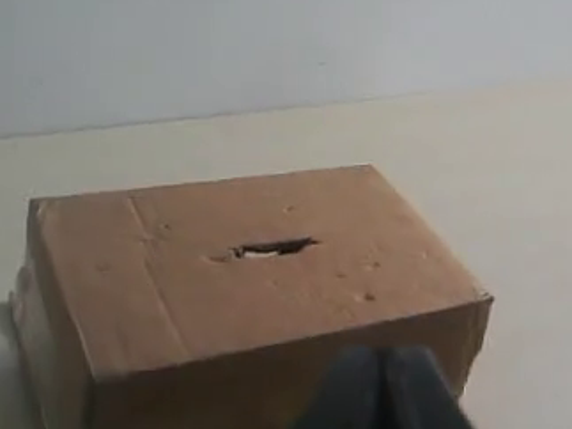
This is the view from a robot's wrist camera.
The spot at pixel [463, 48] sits 880 mm from the camera.
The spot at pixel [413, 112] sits 844 mm from the camera.
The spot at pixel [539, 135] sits 834 mm from the camera.
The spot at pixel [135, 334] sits 368 mm from the camera.
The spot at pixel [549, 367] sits 543 mm from the camera.
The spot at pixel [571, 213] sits 711 mm from the camera.
